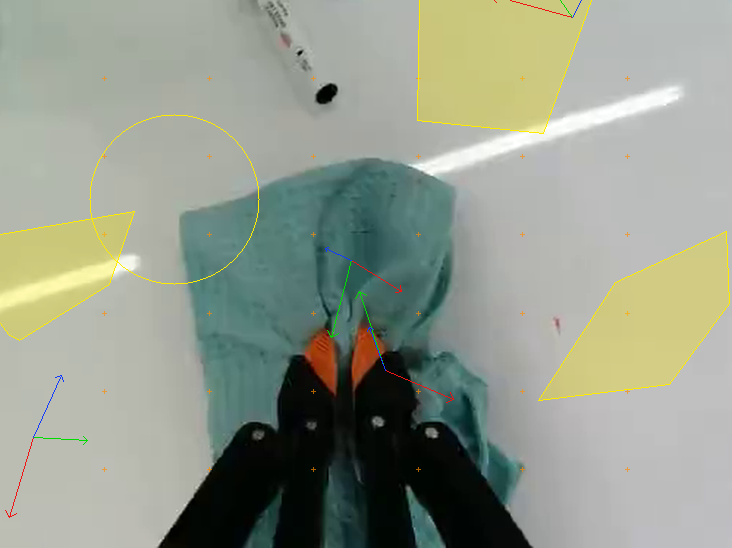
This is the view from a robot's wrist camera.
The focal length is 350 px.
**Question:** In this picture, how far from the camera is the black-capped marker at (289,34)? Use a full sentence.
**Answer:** The picture puts the black-capped marker at (289,34) at a depth of 0.231 metres.

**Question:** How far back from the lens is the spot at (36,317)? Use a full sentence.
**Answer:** Seen from the camera, the spot at (36,317) lies at a depth of 0.207 metres.

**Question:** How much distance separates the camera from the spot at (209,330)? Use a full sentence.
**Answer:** Measured from the camera, the spot at (209,330) is 0.167 metres away.

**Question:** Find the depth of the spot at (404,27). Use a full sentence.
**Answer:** From the lens, the spot at (404,27) is about 0.249 metres away.

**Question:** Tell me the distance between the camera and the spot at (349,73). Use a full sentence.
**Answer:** The picture puts the spot at (349,73) at a depth of 0.242 metres.

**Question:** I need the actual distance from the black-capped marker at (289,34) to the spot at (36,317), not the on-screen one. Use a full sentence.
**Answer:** Going straight from the black-capped marker at (289,34) to the spot at (36,317) covers 0.248 metres.

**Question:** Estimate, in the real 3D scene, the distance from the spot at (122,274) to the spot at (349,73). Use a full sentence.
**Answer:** The actual distance between the spot at (122,274) and the spot at (349,73) is close to 0.202 metres.

